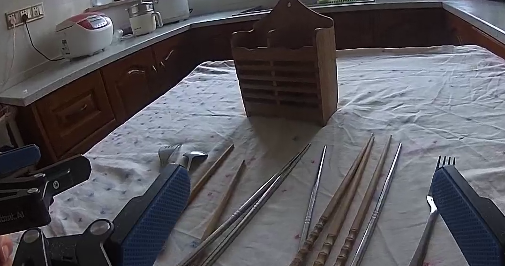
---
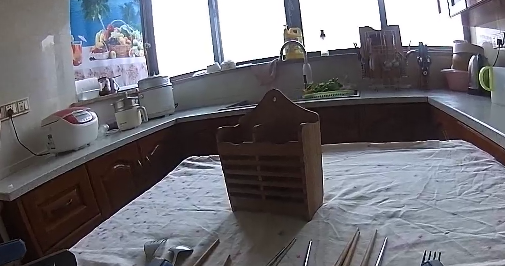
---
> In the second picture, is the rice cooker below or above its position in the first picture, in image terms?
below
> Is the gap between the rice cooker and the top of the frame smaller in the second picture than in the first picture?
no
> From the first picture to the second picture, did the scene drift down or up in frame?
down
